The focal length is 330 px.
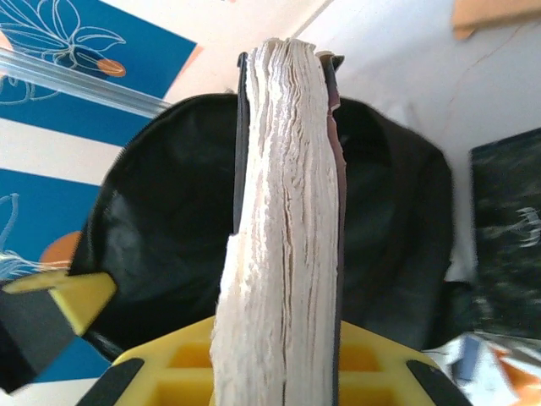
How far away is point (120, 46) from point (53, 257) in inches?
18.24

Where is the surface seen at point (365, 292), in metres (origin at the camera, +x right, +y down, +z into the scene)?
(0.074, 0.069, 0.251)

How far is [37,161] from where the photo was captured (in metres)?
0.714

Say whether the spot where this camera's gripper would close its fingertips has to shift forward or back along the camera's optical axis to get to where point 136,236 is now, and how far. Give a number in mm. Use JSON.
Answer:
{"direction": "forward", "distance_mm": 146}

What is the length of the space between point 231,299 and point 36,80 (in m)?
0.901

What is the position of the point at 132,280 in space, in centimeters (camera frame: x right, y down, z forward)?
(-10.0, 5.8, 24.4)

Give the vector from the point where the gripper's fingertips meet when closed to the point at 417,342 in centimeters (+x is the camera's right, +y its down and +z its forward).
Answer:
(11.4, 7.5, 16.1)

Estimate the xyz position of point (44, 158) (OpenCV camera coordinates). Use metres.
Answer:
(-0.492, -0.095, 0.722)

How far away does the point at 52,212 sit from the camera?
0.710 m

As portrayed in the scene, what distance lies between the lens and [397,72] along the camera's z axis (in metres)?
0.371

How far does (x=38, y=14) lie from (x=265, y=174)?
76.9cm

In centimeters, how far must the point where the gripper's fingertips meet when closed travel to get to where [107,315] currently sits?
18.8

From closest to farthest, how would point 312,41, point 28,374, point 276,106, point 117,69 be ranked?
point 276,106 < point 28,374 < point 312,41 < point 117,69

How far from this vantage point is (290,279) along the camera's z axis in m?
0.056

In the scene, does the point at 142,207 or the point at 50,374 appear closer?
the point at 142,207

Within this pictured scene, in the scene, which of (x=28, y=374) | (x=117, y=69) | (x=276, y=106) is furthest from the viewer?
(x=117, y=69)

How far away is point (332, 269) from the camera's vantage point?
0.059 meters

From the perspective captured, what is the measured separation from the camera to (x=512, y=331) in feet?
0.728

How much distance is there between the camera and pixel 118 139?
81.8 cm

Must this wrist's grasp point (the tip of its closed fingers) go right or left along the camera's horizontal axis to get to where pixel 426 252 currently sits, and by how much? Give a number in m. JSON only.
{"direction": "right", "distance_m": 0.124}

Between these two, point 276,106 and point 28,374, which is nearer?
point 276,106

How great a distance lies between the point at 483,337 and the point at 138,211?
0.862ft

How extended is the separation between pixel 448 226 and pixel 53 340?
297 mm

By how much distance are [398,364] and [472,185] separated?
25.2 cm

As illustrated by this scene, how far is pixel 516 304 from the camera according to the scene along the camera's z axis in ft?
0.734

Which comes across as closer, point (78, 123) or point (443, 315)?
point (443, 315)

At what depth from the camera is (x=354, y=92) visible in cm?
42.8
